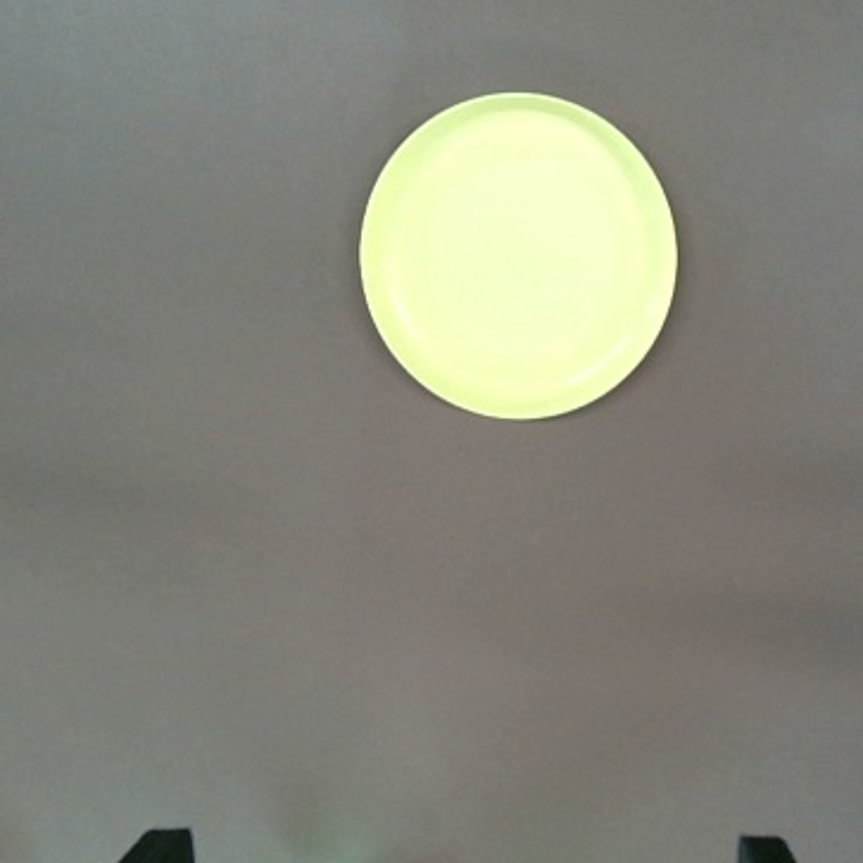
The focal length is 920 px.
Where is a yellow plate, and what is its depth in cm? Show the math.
Position in the image: (517, 253)
Endpoints: (519, 93), (519, 419)
Apparent span = 419 - 93 = 326 px
True span ~ 18.6 cm
Distance from the camera = focal length * true span / apparent span = 920 * 18.6 / 326 = 52.5 cm
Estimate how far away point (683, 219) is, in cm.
53.9
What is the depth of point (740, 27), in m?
0.50
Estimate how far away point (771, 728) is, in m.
0.65
